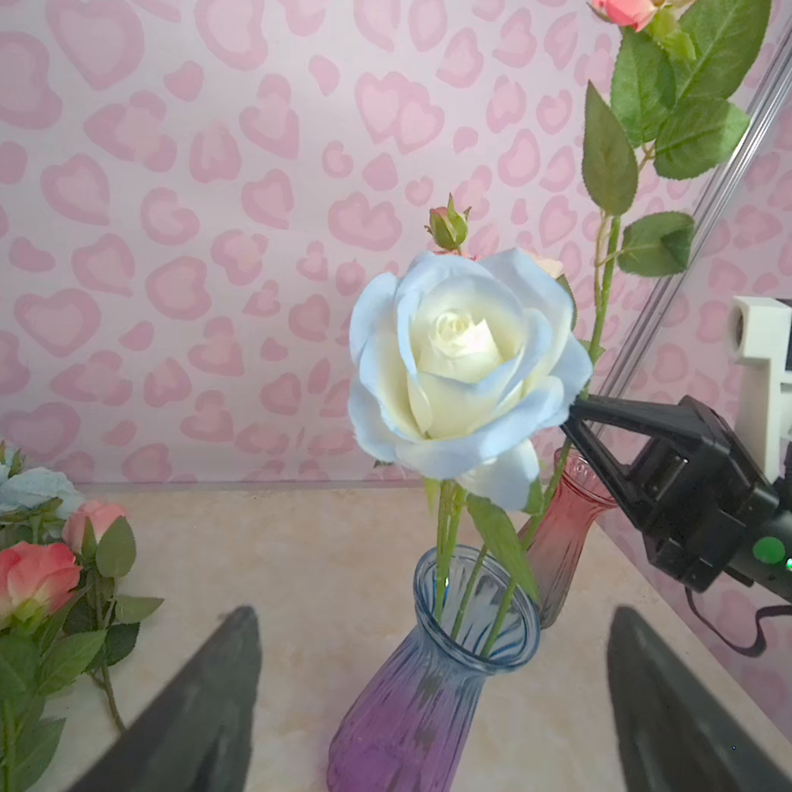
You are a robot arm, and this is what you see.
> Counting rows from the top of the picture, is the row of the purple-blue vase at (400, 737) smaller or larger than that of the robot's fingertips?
The row number is larger for the purple-blue vase at (400, 737).
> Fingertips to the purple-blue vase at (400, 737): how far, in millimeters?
Approximately 379 mm.
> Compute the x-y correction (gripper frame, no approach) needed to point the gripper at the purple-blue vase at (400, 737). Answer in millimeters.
You'd move 19 mm left and 342 mm down.
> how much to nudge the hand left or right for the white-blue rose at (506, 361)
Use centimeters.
2.6 cm right or so.
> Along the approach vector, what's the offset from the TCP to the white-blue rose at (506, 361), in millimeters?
Looks like 78 mm.
